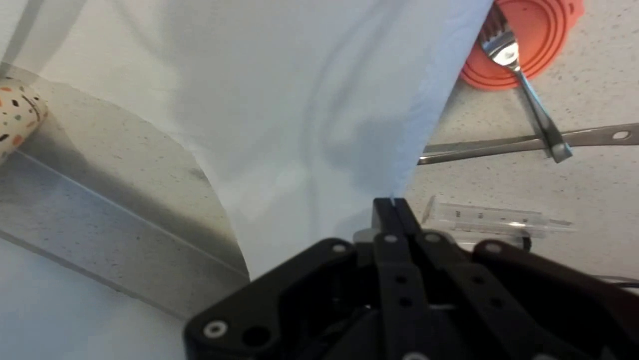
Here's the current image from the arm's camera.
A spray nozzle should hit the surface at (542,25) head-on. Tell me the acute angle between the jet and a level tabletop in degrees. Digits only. 86
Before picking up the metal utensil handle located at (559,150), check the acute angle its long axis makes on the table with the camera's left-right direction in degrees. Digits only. 52
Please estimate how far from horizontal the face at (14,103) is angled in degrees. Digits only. 85
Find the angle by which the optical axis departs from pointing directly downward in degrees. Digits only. 40
